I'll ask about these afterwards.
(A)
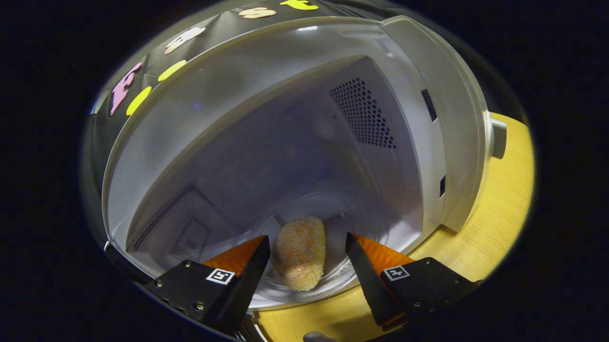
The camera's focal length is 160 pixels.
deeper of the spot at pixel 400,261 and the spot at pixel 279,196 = spot at pixel 279,196
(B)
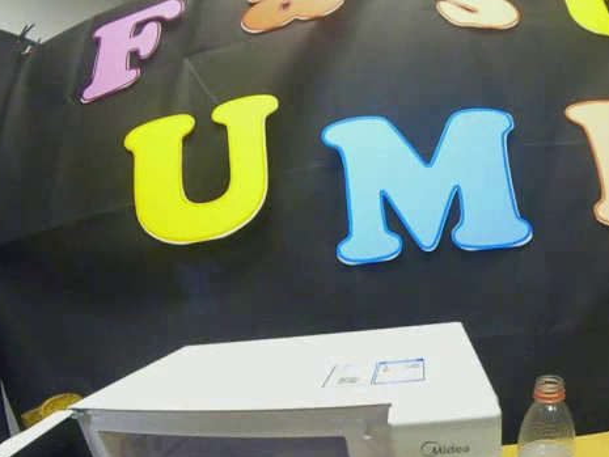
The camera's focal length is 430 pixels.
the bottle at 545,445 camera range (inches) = 11.7
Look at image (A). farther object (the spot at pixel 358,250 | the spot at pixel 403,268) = spot at pixel 358,250
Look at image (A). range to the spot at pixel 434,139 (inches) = 2.6
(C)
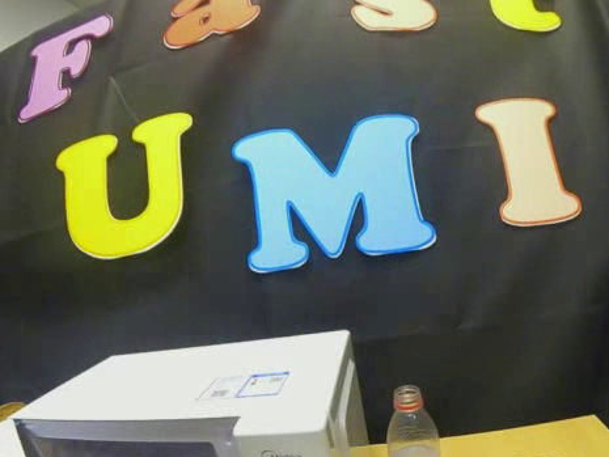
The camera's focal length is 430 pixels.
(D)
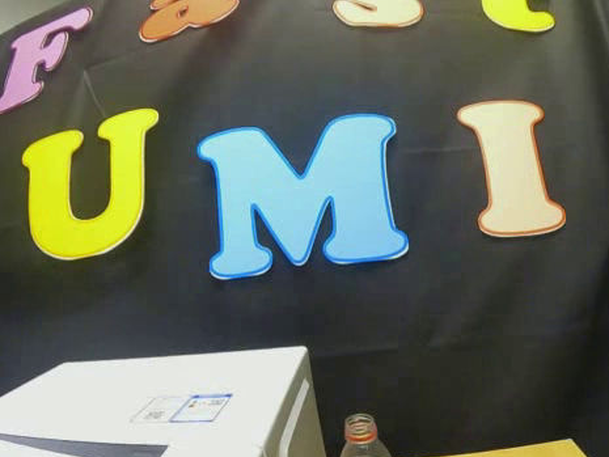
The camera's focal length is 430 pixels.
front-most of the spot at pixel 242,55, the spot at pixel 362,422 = spot at pixel 362,422
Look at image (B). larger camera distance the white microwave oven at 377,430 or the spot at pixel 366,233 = spot at pixel 366,233
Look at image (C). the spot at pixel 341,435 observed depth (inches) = 13.1
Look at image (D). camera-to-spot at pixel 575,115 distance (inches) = 25.9
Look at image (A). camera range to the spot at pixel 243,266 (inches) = 3.2
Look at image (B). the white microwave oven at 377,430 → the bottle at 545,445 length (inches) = 7.6
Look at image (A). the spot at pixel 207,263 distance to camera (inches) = 2.9
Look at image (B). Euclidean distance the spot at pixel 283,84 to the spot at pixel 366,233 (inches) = 14.9
